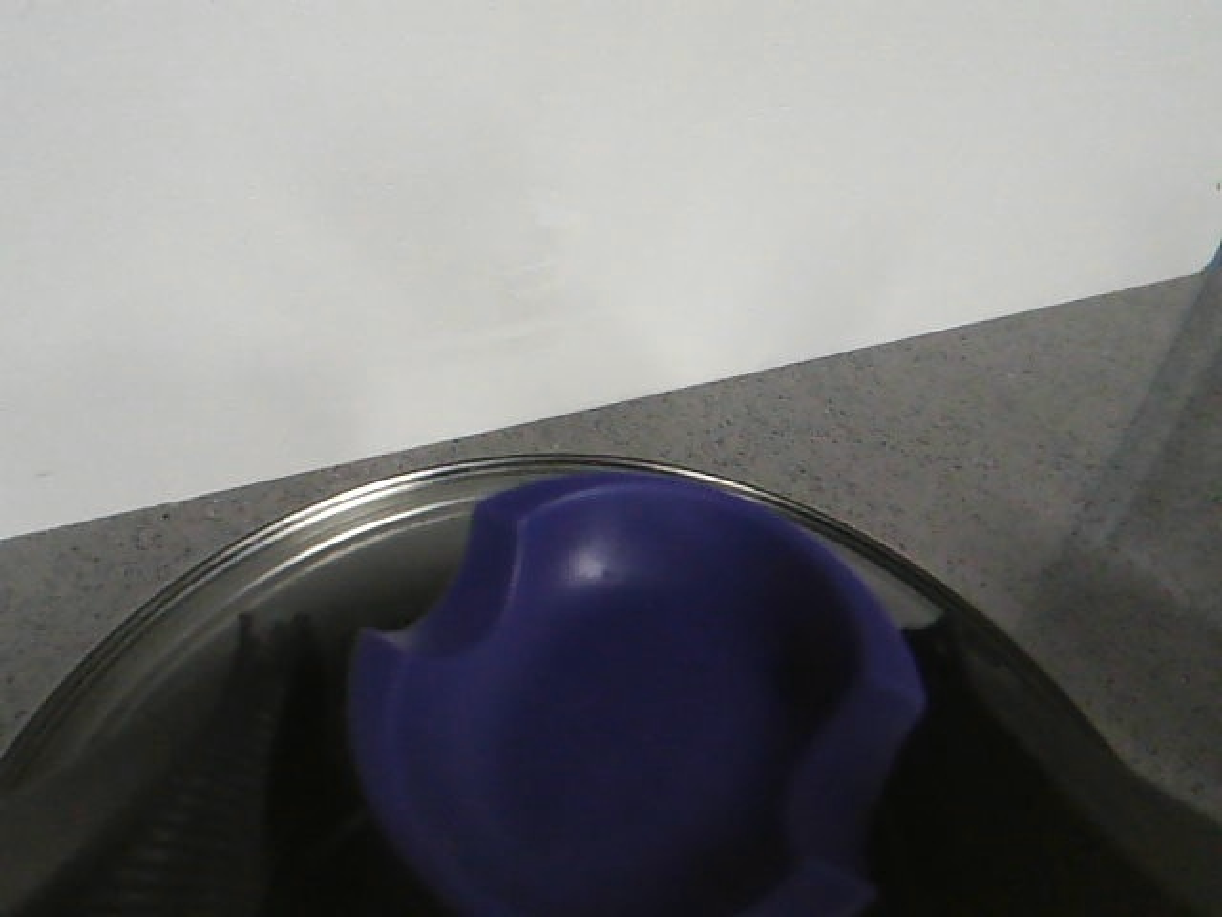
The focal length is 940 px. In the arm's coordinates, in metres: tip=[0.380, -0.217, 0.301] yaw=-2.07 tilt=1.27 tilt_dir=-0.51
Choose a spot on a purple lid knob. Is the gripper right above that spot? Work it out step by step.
Purple lid knob: pixel (652, 707)
Going straight down, the gripper lands at: (608, 688)
Offset right in the image ~ 0.004 m
Offset up in the image ~ -0.006 m
Image right, in the arm's axes = (cos(yaw), sin(yaw)) = (cos(-2.07), sin(-2.07)) = (-0.479, -0.878)
Image up, in the arm's axes = (-sin(yaw), cos(yaw)) = (0.878, -0.479)
Move = offset right * image right + offset up * image up = 0.004 * (-0.479, -0.878) + (-0.006) * (0.878, -0.479) = (-0.007, -0.001) m
Goal = tip + move = (0.380, -0.217) + (-0.007, -0.001) = (0.373, -0.218) m
Length of the move = sqrt((-0.007)**2 + (-0.001)**2) = 0.007 m
Lined up (within 0.02 m)? 0.007 < 0.02, so yes
